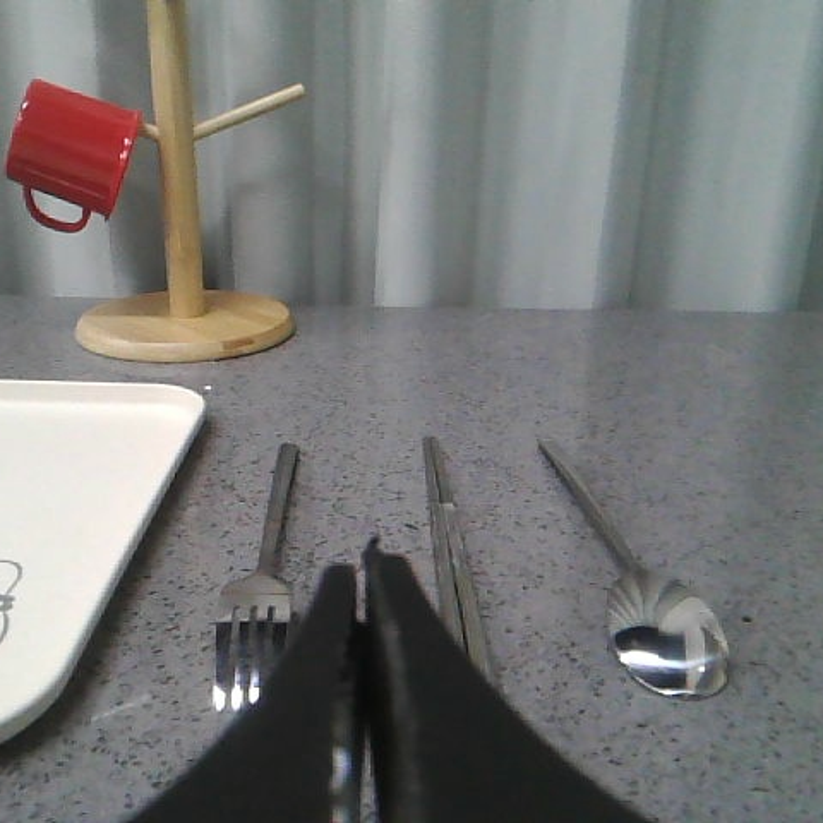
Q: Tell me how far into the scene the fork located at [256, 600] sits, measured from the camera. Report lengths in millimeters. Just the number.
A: 290
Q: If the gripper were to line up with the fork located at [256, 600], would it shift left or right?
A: left
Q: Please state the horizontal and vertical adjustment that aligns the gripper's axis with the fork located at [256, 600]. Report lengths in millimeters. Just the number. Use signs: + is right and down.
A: [-37, 98]
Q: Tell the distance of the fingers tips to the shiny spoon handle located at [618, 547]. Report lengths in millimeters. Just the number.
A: 239
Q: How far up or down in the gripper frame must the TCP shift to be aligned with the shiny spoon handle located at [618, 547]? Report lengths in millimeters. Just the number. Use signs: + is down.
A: 102
